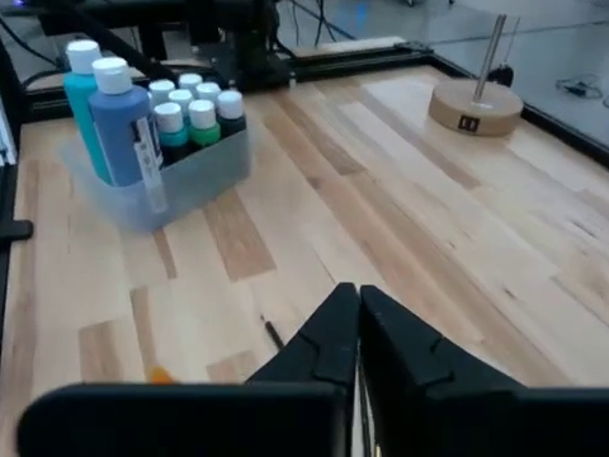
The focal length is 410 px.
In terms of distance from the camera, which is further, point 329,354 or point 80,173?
point 80,173

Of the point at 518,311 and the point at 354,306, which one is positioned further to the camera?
the point at 518,311

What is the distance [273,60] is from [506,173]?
428 millimetres

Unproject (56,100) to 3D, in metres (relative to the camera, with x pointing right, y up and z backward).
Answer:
(-0.375, 0.193, -0.636)

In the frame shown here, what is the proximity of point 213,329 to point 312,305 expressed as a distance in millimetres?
88

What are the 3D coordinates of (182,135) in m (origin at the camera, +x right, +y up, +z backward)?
(-0.130, 0.100, -0.447)

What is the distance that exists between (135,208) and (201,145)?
9.9 centimetres

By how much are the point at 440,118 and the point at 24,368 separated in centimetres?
60.1

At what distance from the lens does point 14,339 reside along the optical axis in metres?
0.340

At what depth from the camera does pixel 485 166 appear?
1.813ft

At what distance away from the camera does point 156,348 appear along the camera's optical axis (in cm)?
33.7

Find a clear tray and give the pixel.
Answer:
[199,172]

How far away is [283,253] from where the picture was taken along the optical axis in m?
0.421

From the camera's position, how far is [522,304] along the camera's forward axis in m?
0.376

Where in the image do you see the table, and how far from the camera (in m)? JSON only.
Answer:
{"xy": [402, 273], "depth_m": 0.403}

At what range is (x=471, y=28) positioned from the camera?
12.999ft

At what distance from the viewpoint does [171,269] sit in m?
0.402

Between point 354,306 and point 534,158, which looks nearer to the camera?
point 354,306

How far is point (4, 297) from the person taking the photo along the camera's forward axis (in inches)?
14.73
